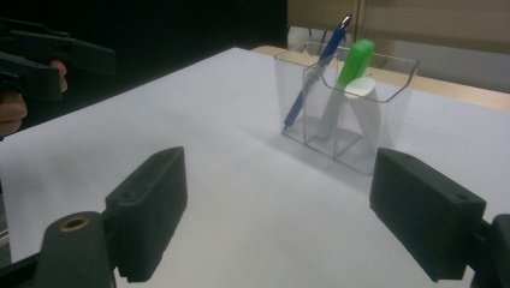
### Ignore everything else; how wide is the green cap? In mm, please. Return JSON.
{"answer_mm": 19}

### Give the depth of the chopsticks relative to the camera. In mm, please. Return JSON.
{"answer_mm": null}

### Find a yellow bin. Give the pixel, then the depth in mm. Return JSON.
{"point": null, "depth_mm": null}

### In this picture, how far from the camera is the blue pen? In mm, please. Return JSON.
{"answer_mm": 247}

